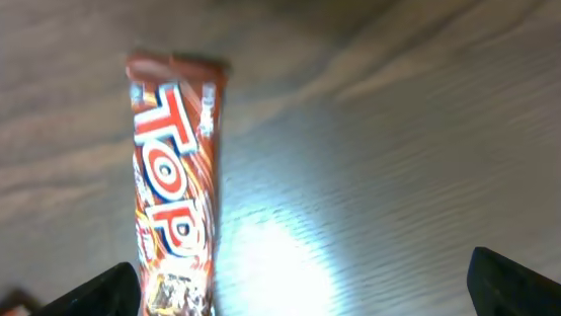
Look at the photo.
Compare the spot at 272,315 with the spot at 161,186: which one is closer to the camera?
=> spot at 161,186
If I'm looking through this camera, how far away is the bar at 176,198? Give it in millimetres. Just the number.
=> 182
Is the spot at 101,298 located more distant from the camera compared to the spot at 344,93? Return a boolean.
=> False
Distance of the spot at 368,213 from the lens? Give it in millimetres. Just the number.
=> 193
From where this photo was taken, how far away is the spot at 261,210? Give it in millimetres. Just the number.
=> 193
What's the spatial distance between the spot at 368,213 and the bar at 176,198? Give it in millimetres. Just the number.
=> 110
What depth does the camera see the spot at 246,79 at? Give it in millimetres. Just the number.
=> 174
